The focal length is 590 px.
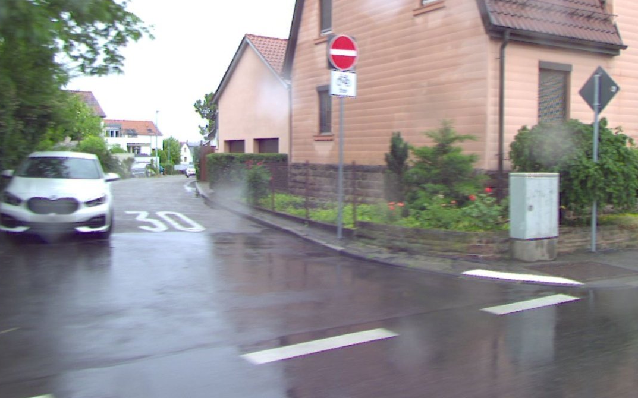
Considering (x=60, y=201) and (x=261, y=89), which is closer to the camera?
(x=60, y=201)

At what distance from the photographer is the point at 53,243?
9.01 m

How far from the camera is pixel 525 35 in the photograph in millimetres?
12465

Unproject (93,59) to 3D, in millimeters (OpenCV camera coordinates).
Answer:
(-4240, -2518, 10683)

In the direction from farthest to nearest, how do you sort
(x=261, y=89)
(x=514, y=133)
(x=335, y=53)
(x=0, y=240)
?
(x=261, y=89) > (x=514, y=133) > (x=335, y=53) > (x=0, y=240)

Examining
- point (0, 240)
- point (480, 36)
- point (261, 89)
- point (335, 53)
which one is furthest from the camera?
point (261, 89)

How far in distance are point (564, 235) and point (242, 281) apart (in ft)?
58.0

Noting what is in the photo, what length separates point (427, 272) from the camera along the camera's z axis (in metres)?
9.30

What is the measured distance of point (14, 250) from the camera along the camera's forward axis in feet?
29.0

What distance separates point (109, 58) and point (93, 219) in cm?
310

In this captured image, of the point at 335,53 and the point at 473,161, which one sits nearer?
the point at 335,53

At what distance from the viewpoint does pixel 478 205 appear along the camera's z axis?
9345mm

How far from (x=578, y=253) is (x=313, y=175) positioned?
361 inches

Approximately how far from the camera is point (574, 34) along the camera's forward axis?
13156mm

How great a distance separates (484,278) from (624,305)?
141 inches

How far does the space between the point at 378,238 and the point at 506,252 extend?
202 centimetres

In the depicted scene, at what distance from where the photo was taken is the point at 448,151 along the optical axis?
10.7 meters

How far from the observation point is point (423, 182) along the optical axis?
10.9m

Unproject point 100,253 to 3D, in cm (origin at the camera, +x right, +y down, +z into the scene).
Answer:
(-362, 87, 959)

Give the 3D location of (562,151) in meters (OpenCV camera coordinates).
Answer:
(4.16, -0.79, 10.20)

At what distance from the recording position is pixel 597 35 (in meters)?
13.9

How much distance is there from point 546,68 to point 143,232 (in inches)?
371

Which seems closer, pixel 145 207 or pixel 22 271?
pixel 22 271
